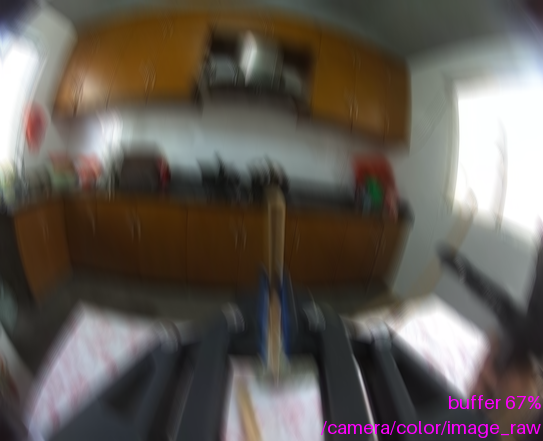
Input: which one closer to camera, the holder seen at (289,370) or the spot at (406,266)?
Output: The holder seen at (289,370).
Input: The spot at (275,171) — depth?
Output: 1.57 metres.
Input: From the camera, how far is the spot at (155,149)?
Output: 1.63 metres.
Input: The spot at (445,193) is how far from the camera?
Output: 1.38 metres.
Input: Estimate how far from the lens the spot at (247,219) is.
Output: 1.42 metres.
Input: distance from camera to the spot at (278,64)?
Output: 1.40 metres.
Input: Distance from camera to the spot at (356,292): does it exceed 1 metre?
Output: Yes.
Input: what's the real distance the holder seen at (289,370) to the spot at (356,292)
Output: 1.74 metres.
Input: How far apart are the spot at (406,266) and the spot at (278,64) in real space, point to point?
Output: 2.10 metres.
